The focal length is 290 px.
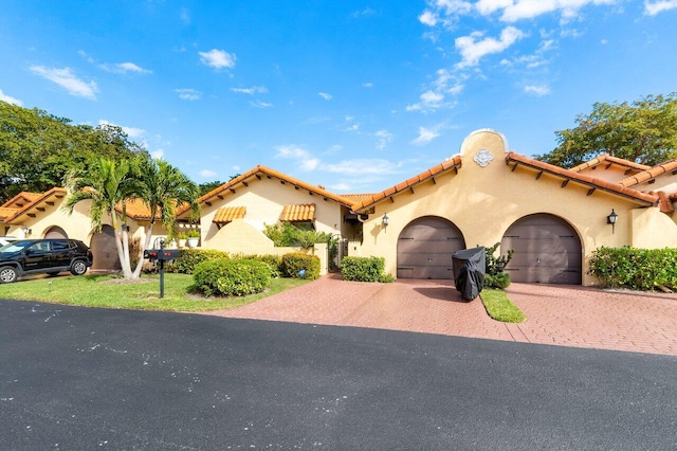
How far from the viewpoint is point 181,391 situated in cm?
365

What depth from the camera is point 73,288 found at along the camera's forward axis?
35.0 ft

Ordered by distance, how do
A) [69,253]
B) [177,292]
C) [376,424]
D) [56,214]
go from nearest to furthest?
1. [376,424]
2. [177,292]
3. [69,253]
4. [56,214]

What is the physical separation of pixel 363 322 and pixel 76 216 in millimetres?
19375

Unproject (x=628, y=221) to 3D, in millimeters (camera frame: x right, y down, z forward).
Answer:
(10548, -134, 10672)

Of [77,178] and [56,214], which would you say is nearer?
[77,178]

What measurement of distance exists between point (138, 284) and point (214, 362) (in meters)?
9.27

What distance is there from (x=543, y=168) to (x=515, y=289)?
4.69 meters

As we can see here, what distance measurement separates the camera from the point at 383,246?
518 inches

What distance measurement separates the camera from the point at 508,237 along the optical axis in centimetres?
1202

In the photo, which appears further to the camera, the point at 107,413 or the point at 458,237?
the point at 458,237

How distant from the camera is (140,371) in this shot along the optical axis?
166 inches

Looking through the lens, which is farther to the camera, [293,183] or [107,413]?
[293,183]

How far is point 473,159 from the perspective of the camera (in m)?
12.1

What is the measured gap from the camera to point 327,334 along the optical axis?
5871mm

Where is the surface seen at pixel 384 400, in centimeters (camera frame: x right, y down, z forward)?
(54, 205, 345)

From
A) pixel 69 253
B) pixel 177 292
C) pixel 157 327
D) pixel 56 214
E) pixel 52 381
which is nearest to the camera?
pixel 52 381

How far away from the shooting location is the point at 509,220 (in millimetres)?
11836

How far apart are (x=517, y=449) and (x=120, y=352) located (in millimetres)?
5728

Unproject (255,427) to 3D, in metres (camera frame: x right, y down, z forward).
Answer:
(-0.83, 2.03, 2.95)

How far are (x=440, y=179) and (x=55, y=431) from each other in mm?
12657

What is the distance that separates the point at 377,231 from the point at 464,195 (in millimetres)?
3980

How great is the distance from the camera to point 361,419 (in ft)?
10.1
